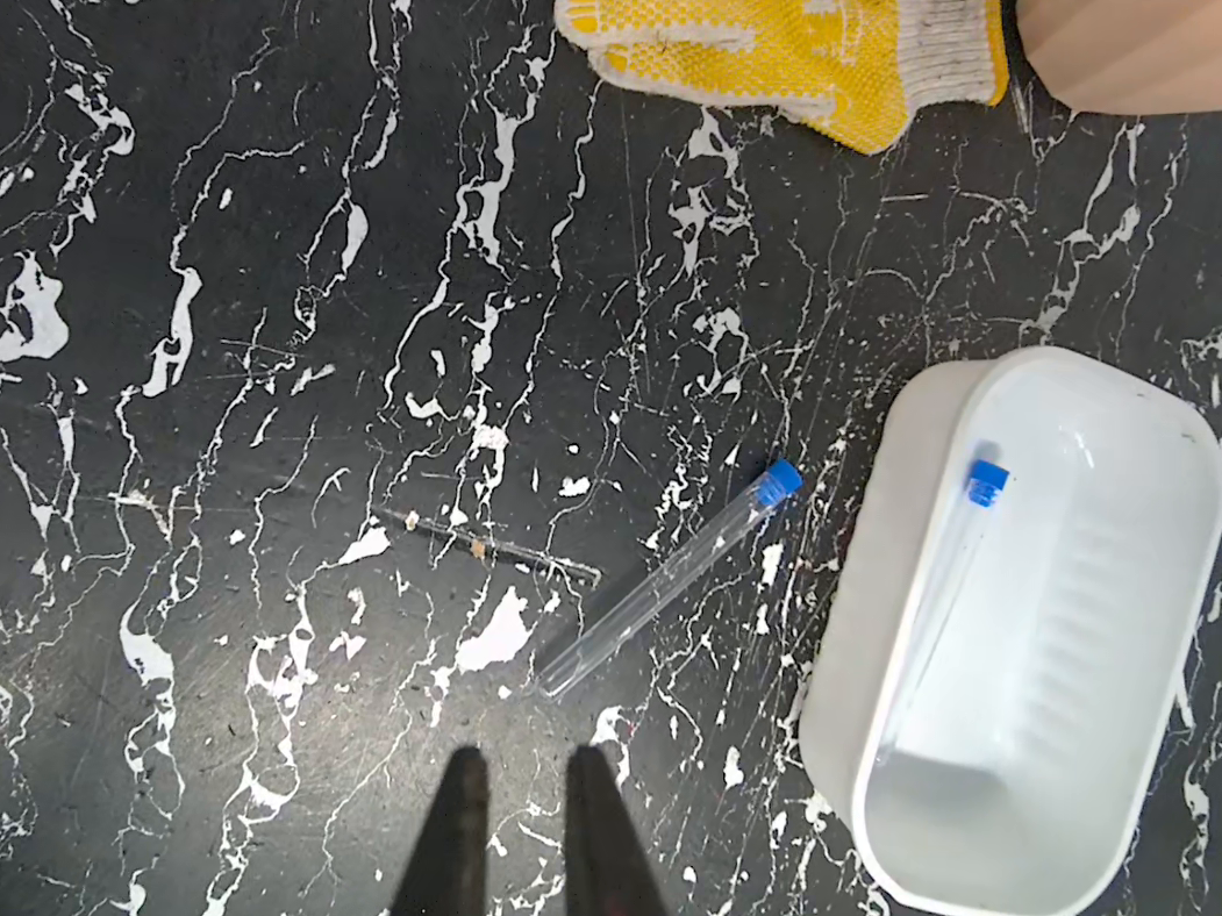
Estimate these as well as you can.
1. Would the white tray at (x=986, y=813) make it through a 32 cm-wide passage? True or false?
true
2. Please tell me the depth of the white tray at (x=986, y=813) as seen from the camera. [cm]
approximately 41.6 cm
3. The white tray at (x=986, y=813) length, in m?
approximately 0.248 m
